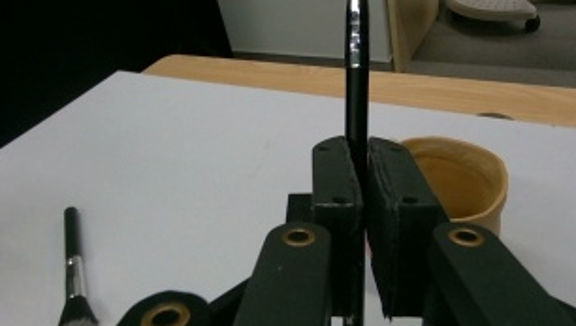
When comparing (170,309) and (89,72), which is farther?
(89,72)

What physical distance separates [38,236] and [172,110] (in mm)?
202

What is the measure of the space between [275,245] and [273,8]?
171.2 centimetres

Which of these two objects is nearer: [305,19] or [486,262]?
[486,262]

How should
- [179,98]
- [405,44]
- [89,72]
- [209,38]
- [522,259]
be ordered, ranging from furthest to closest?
[209,38] > [405,44] > [89,72] > [179,98] > [522,259]

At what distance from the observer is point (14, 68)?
1218 millimetres

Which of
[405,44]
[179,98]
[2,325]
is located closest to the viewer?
[2,325]

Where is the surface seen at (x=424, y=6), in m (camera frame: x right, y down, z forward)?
(0.581, -0.665, 1.670)

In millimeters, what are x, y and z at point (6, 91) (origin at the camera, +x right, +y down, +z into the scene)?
(-794, -204, 1211)

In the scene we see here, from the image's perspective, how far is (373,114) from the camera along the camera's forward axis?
0.413m

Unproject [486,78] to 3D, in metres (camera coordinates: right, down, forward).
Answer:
(0.713, -0.304, 1.400)

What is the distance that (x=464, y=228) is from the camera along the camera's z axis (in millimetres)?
72

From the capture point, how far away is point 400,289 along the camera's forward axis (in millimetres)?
78

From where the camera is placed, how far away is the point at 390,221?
0.078 meters

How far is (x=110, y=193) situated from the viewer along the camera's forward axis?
1.375 feet

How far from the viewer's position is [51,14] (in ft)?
4.183

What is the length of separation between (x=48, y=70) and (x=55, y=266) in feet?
3.756

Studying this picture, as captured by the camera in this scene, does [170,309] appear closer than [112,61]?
Yes

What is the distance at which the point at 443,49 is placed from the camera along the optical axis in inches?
63.87

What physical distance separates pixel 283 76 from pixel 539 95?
1.027ft

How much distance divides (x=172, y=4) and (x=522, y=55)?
1333 millimetres

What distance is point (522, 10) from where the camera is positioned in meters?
1.535

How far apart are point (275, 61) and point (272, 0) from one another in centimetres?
28.0
